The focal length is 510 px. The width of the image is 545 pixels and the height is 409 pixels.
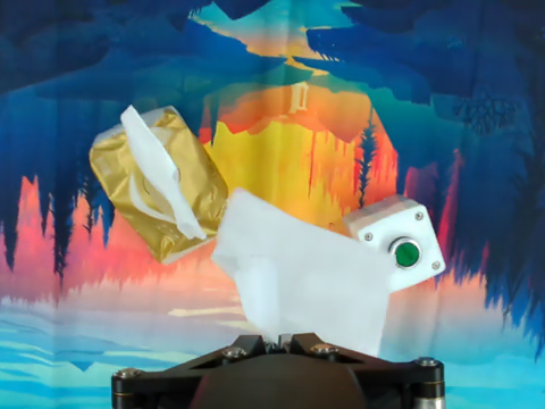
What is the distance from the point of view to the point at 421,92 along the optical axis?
53.7cm

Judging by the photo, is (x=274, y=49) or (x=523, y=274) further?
(x=523, y=274)

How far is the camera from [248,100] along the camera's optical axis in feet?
1.710

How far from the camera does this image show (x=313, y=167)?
54.1 cm

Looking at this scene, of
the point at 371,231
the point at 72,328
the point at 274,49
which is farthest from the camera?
the point at 72,328

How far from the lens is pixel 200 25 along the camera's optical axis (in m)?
0.507

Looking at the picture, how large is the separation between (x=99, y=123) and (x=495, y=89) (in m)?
0.411

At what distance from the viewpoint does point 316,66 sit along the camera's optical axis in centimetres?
52.3

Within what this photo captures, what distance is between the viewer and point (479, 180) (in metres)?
0.559

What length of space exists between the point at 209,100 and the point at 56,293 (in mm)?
257

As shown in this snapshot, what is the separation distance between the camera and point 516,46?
0.538 metres

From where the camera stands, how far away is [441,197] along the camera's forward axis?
1.830ft

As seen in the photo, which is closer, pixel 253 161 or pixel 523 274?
pixel 253 161

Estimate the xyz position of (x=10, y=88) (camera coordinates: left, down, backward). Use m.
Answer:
(0.252, -0.112, -0.502)

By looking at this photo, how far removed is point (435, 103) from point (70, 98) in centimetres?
37.0

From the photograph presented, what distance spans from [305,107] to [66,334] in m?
0.348

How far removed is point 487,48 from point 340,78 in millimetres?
159

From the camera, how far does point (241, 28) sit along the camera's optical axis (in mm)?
510

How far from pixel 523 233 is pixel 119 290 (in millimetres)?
449

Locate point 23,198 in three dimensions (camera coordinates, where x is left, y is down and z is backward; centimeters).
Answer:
(25.0, -0.6, -52.1)

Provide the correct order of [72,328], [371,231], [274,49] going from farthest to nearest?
[72,328] > [274,49] > [371,231]

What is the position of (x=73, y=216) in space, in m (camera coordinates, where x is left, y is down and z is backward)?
(0.203, 0.012, -0.528)
